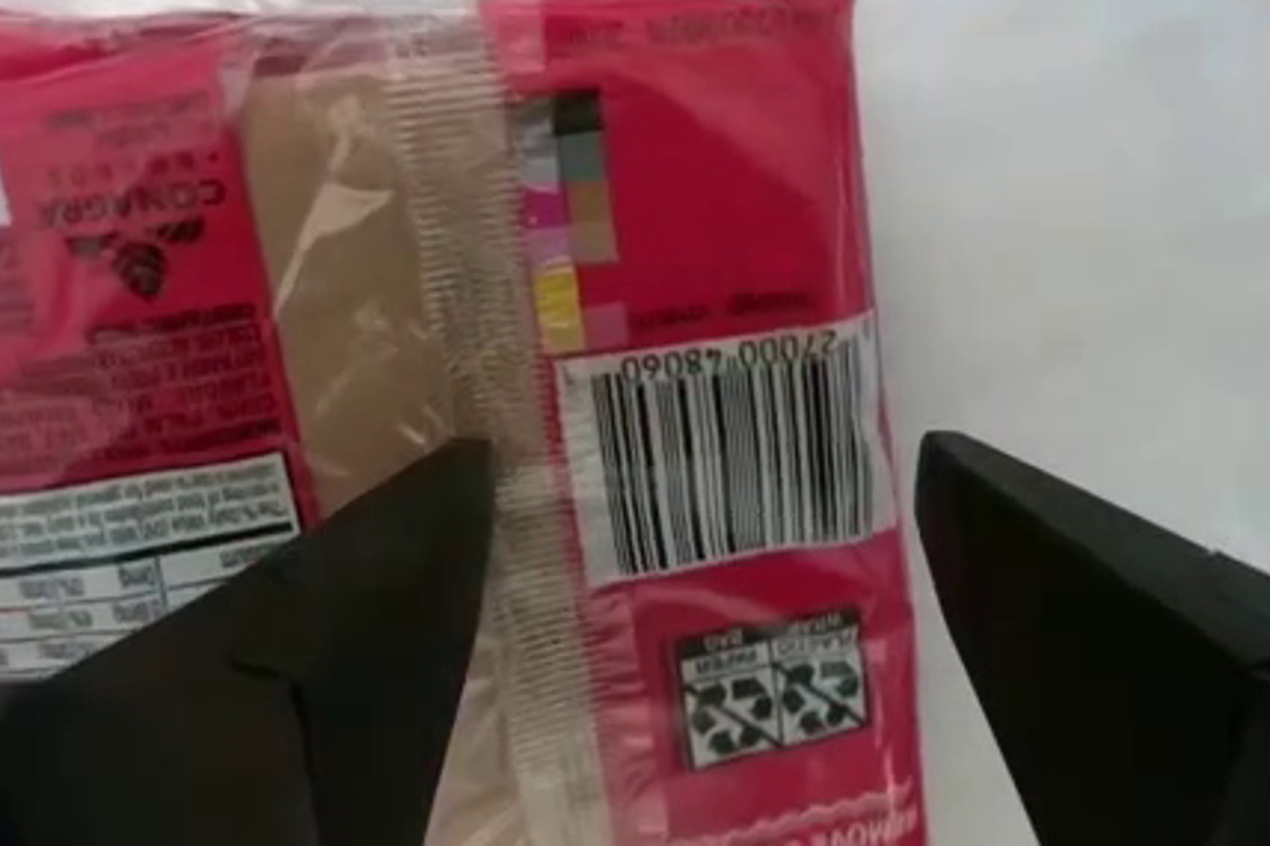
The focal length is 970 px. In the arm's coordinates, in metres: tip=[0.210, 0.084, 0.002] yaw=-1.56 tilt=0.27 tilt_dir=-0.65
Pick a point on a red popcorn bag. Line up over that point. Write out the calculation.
Red popcorn bag: at (648, 253)
Going straight down, the gripper lands at: (707, 489)
Error right in the picture: about -0.009 m
Error up in the picture: about 0.027 m
Picture right, in the arm's axes = (cos(yaw), sin(yaw)) = (cos(-1.56), sin(-1.56)) = (0.011, -1.000)
Picture up, in the arm's axes = (-sin(yaw), cos(yaw)) = (1.000, 0.011)
Move = error right * picture right + error up * picture up = -0.009 * (0.011, -1.000) + 0.027 * (1.000, 0.011) = (0.027, 0.009) m
New position = tip + move = (0.210, 0.084) + (0.027, 0.009) = (0.237, 0.093) m
Distance to move = sqrt(0.027^2 + 0.009^2) = 0.028 m
Lined up before moving (within 0.02 m)? 0.028 >= 0.02, so no
